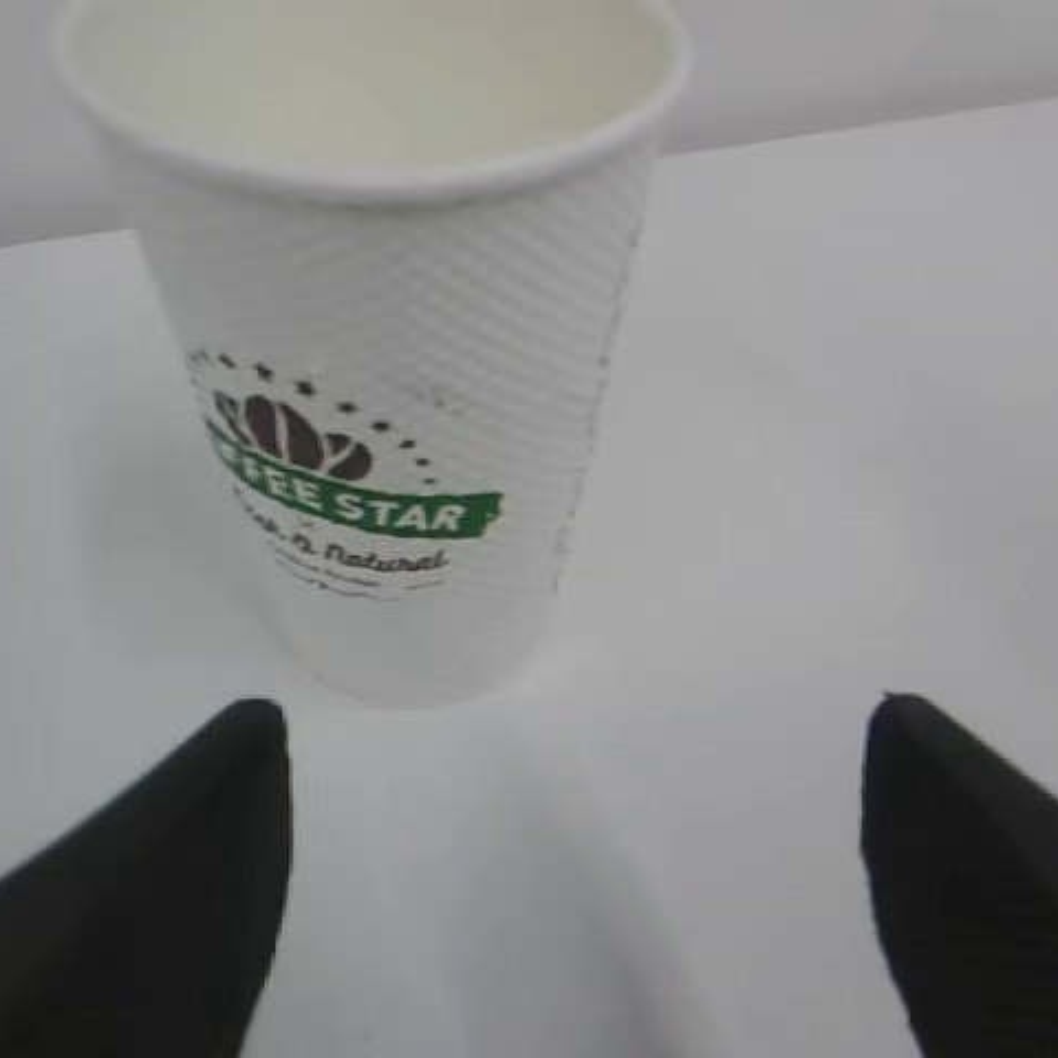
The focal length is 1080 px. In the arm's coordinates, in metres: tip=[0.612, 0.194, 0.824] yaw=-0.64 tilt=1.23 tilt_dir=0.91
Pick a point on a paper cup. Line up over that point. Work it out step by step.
Paper cup: pixel (380, 351)
Where the gripper would land: (536, 1039)
Error right in the picture ≈ -0.028 m
Error up in the picture ≈ 0.045 m
Picture right, in the arm's axes = (cos(yaw), sin(yaw)) = (cos(-0.64), sin(-0.64)) = (0.802, -0.597)
Picture up, in the arm's axes = (-sin(yaw), cos(yaw)) = (0.597, 0.802)
Move = error right × picture right + error up × picture up = -0.028 × (0.802, -0.597) + 0.045 × (0.597, 0.802) = (0.004, 0.053) m
New position = tip + move = (0.612, 0.194) + (0.004, 0.053) = (0.616, 0.247) m
Length of the move = √(0.004² + 0.053²) = 0.053 m
Lined up before the move (within 0.02 m)? 0.053 ≥ 0.02, so no
